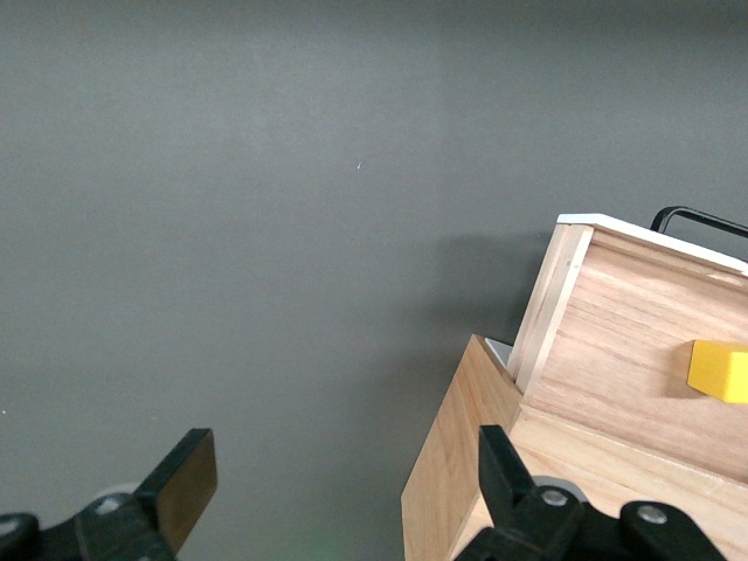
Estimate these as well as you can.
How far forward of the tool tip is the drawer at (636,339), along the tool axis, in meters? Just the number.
0.28
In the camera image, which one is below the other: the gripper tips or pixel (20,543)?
pixel (20,543)
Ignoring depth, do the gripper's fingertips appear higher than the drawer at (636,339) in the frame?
no
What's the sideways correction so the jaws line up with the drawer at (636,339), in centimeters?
27 right
